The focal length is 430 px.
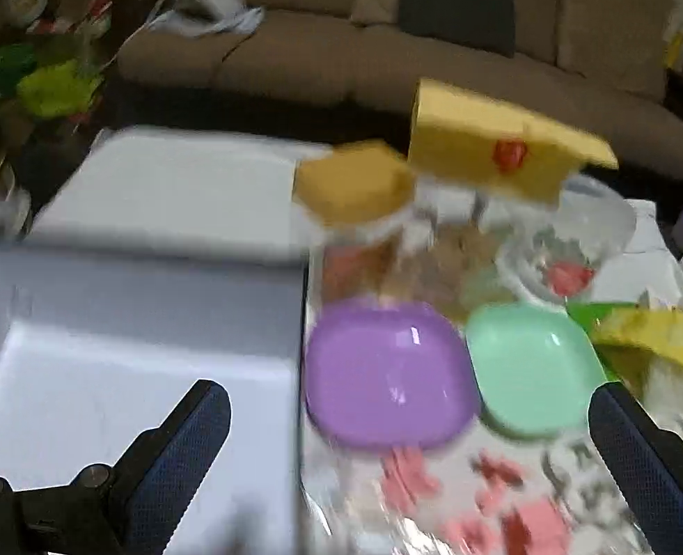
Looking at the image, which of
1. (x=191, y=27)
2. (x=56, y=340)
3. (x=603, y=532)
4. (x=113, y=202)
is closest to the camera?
(x=603, y=532)

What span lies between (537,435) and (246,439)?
21.3 cm

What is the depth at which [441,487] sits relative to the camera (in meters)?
0.265

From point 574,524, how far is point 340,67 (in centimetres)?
95.1

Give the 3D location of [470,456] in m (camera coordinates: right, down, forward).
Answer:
(0.090, 0.132, 0.285)

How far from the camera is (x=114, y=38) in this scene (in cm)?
88.7

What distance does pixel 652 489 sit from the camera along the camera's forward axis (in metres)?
0.063

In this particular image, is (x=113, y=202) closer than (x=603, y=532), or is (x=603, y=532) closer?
(x=603, y=532)

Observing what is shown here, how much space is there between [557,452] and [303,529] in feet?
0.628

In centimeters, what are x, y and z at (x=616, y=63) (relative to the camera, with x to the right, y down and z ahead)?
(95.1, -77.0, 116.0)

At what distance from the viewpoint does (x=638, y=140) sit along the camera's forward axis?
939mm

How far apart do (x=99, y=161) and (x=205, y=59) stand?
516 millimetres

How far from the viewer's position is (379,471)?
271mm

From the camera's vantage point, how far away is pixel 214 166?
0.491 m

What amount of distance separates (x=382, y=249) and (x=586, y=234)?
189 mm

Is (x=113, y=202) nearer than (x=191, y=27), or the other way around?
(x=113, y=202)

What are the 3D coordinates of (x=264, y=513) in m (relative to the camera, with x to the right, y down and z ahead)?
(-0.054, 0.149, 0.243)

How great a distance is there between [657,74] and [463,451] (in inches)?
65.10

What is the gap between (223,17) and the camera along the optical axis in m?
0.902

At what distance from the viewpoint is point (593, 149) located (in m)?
0.247

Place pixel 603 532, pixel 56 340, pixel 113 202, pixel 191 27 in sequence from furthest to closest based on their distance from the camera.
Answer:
pixel 191 27
pixel 113 202
pixel 56 340
pixel 603 532

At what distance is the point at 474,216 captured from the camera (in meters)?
0.296

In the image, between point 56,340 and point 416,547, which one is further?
point 56,340
